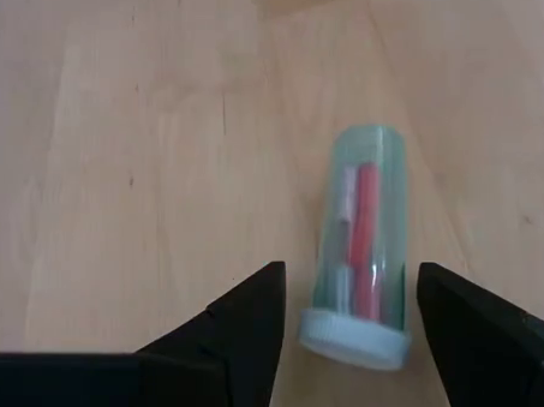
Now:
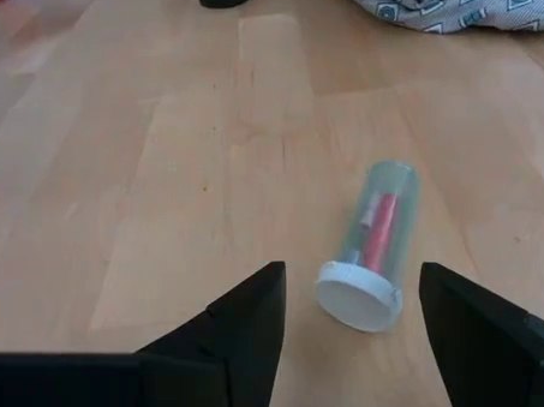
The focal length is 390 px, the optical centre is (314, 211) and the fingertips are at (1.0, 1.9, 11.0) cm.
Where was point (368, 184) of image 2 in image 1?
[337, 157]
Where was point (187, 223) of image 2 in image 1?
[115, 235]
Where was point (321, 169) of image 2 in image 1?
[273, 137]
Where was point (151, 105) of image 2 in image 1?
[58, 60]
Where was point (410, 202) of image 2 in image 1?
[396, 178]
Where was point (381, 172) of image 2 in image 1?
[354, 138]
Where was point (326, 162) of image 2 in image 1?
[279, 125]
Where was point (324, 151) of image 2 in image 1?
[276, 108]
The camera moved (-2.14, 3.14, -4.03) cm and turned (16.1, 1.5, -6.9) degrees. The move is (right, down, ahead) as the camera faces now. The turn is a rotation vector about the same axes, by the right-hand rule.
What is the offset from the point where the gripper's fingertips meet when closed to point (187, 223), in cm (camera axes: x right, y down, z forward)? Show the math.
In image 1: (115, 235)
Lens distortion: small
With the camera's turn undone = (115, 235) rotated by (-16.1, -1.5, 6.9) degrees = (83, 324)
Disparity in x = 83 − 187 = -104 px
Pixels from centre = 83 − 314 = -231 px
Depth = (focal length × move right − pixels from centre × move ahead) ÷ disparity = (390 × (-2.14) − (-231) × (-4.03)) ÷ (-104) = (-834.6 − 930.93) ÷ (-104) = -1765.53 ÷ (-104) = 17.0 cm
Right of the camera = (x − centre x) × depth ÷ focal length = (187 − 314) × 17.0 ÷ 390 = -5.5 cm
Down from the camera = (y − centre y) × depth ÷ focal length = (223 − 211) × 17.0 ÷ 390 = 0.5 cm
Offset = (right, down, depth) − fingertips = (-5.5, 0.5, 17.0) − (1.0, 1.9, 11.0) = (-6.5, -1.4, 6.0) cm
Between the fingers? no
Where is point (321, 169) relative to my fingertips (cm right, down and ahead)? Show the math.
In image 1: (273, 137)
Lens distortion: small
With the camera's turn undone = (273, 137) rotated by (-16.1, -1.5, 6.9) degrees = (266, 242)
Disparity in y = 242 − 169 = 73 px
Pixels from centre = 242 − 211 = 31 px
Depth = (focal length × move down − pixels from centre × move ahead) ÷ disparity = (390 × 3.14 − 31 × (-4.03)) ÷ 73 = (1224.6 − (-124.93)) ÷ 73 = 1349.53 ÷ 73 = 18.5 cm
Right of the camera = (x − centre x) × depth ÷ focal length = (321 − 314) × 18.5 ÷ 390 = 0.3 cm
Down from the camera = (y − centre y) × depth ÷ focal length = (169 − 211) × 18.5 ÷ 390 = -2.0 cm
Offset = (right, down, depth) − fingertips = (0.3, -2.0, 18.5) − (1.0, 1.9, 11.0) = (-0.7, -3.9, 7.5) cm
Between the fingers? no
